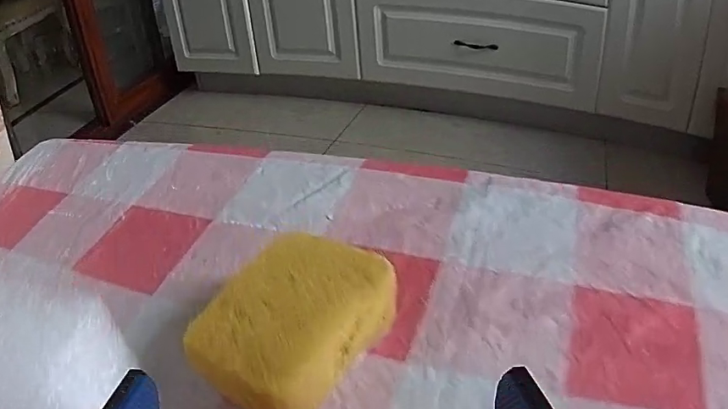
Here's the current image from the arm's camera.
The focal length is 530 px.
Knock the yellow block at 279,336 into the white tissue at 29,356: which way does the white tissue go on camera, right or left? left
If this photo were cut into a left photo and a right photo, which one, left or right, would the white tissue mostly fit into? left
